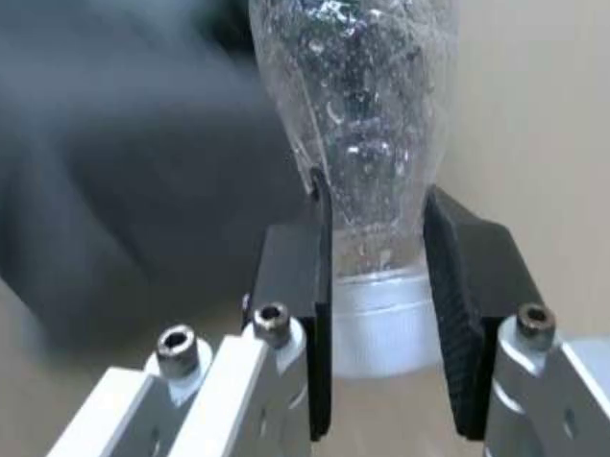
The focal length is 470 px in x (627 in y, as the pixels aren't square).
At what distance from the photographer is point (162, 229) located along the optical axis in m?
0.623

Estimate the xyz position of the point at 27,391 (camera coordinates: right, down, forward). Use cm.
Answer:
(-40.0, 17.7, 71.3)

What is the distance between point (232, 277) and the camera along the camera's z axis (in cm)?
69.7

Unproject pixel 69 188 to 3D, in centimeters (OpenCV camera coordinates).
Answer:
(-26.8, -3.4, 56.5)

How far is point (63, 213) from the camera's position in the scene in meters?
0.571

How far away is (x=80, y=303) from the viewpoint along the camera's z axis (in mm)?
590

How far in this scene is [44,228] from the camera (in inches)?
22.61

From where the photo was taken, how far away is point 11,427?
2.177 feet

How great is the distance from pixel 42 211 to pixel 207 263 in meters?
0.203

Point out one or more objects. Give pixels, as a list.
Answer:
- bottle (353, 69)

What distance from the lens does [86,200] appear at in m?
0.566

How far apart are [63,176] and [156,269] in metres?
0.135

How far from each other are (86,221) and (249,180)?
210 millimetres

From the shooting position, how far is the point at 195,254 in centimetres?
65.7
